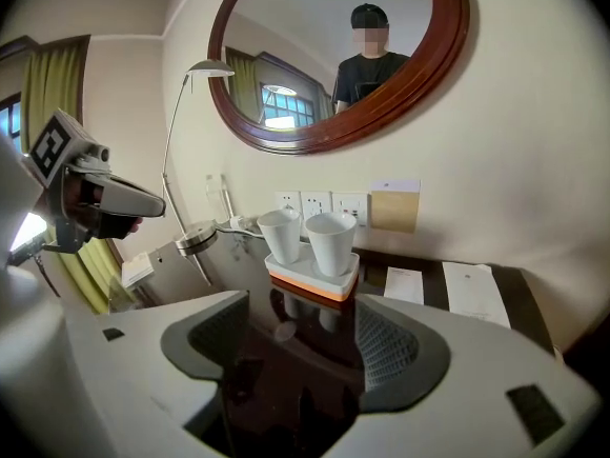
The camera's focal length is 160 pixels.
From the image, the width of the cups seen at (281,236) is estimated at 0.066 m.
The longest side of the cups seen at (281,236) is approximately 0.110 m.
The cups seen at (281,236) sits 0.275 m from the camera.
